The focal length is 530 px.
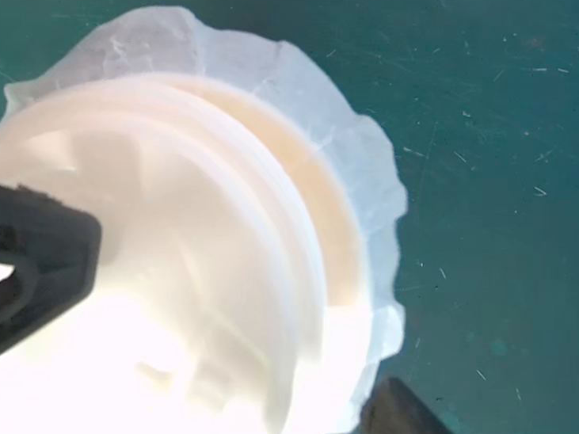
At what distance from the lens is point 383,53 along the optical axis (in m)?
0.292

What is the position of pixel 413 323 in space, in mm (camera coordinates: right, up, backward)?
(60, -49, -319)

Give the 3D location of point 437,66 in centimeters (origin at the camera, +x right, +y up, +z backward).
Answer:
(7.3, 7.5, -29.7)

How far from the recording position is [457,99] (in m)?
0.301

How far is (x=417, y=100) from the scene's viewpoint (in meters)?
0.298

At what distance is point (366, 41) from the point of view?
11.39 inches

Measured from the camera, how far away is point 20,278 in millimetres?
86

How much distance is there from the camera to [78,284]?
0.094m

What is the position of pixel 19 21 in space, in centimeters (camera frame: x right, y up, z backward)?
(-14.7, 9.9, -25.8)

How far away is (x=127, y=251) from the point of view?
0.325 feet

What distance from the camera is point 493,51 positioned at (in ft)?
0.983

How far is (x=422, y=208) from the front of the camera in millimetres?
308

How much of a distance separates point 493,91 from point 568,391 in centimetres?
15.0

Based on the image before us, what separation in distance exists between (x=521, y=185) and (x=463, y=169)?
29mm
